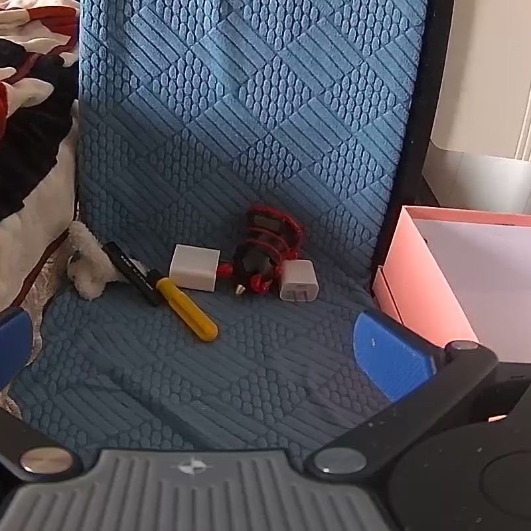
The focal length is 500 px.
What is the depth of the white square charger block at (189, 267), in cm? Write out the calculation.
Actual span ≈ 5.2 cm
Opposite edges: (169, 264), (216, 271)
Apparent span = √((216 − 169)² + (271 − 264)²) = 48 px
Depth = focal length × actual span ÷ apparent span = 500 × 5.2 ÷ 48 = 54.2 cm
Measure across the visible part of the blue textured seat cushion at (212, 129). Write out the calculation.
Actual span ≈ 35.1 cm
Opposite edges: (81, 116), (401, 148)
Apparent span = √((401 − 81)² + (148 − 116)²) = 322 px
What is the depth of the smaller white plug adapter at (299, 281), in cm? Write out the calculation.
Actual span ≈ 4.9 cm
Opposite edges: (299, 259), (299, 301)
Apparent span = 301 − 259 = 42 px
Depth = focal length × actual span ÷ apparent span = 500 × 4.9 ÷ 42 = 58.3 cm
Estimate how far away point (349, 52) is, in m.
0.48
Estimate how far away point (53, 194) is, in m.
0.49
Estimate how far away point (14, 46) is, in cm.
60.7
